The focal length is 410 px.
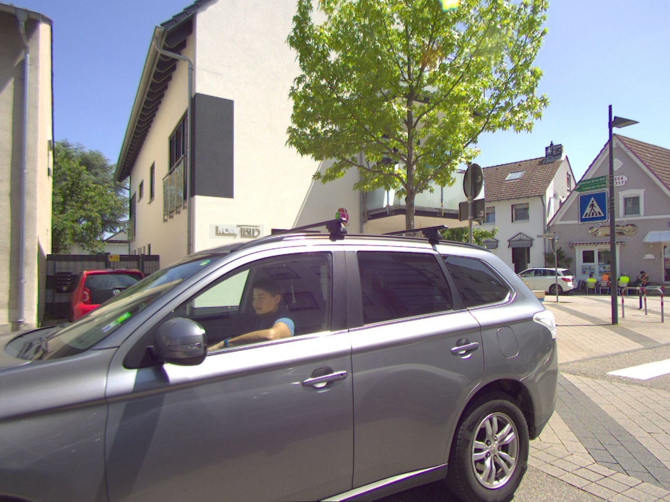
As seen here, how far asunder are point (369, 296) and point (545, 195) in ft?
97.6

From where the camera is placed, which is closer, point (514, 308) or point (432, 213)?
point (514, 308)

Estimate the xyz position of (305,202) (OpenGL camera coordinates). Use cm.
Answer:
(-77, 123, -1088)

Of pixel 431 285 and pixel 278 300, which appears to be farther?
pixel 431 285

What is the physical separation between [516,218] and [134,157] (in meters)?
24.6

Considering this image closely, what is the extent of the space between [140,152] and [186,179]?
10.4 metres

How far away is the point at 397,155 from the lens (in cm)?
669

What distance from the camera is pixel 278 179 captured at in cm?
1048

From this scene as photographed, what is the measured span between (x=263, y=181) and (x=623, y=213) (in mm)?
24109

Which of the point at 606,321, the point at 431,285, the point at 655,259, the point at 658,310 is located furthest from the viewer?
the point at 655,259

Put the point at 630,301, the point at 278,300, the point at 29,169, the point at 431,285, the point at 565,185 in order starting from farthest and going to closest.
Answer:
the point at 565,185 > the point at 630,301 > the point at 29,169 > the point at 431,285 > the point at 278,300

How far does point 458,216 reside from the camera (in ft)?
24.1

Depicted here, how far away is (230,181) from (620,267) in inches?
916

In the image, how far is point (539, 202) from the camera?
28.3 m

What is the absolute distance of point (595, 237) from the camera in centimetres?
2592

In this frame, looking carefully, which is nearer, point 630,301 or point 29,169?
point 29,169

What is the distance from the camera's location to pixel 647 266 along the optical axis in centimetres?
2433

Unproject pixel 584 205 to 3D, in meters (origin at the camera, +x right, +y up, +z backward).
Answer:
(6.87, 1.22, -11.50)

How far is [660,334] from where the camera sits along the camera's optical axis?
28.6 ft

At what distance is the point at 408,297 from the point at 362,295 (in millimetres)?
1710

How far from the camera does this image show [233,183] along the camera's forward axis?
9875 millimetres

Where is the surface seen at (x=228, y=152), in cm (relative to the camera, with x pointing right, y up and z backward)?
(-255, 226, -985)

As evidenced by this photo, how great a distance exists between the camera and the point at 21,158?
7.70m
